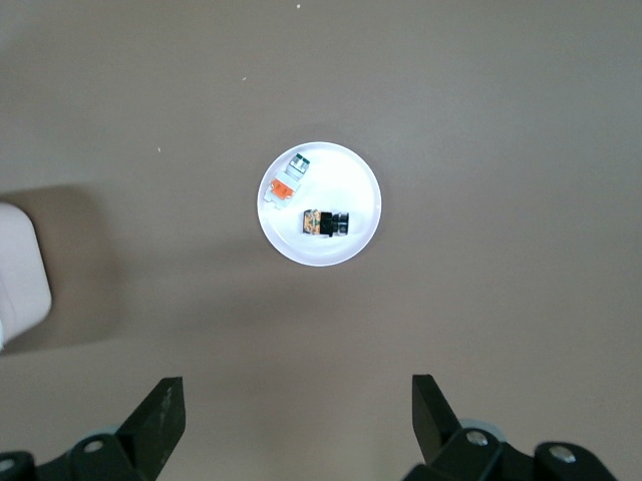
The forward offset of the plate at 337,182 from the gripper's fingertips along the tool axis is 43.4 centimeters.
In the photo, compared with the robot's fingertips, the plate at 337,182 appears higher.
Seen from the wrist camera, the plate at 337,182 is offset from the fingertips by 3.6 centimeters right.
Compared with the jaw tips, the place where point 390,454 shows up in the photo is lower.
